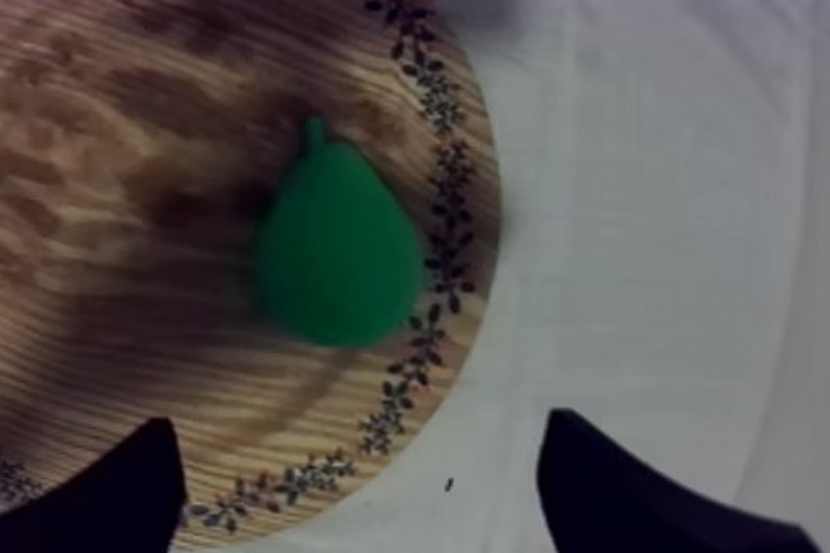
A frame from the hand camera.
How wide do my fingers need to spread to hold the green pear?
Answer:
That'd be about 2.4 inches.
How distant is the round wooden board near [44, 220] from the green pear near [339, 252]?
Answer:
That's roughly 5.1 inches.
